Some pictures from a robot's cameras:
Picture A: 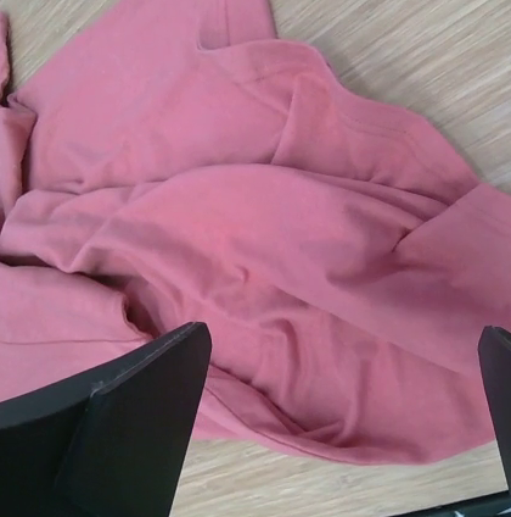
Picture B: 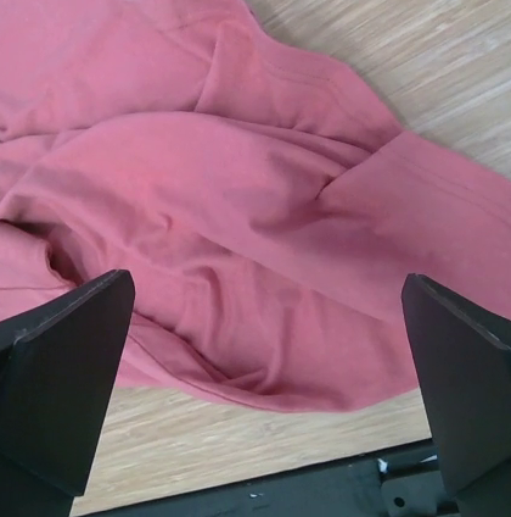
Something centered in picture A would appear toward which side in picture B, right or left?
Left.
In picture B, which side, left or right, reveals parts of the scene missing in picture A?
Right.
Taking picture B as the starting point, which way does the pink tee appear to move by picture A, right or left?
Right.
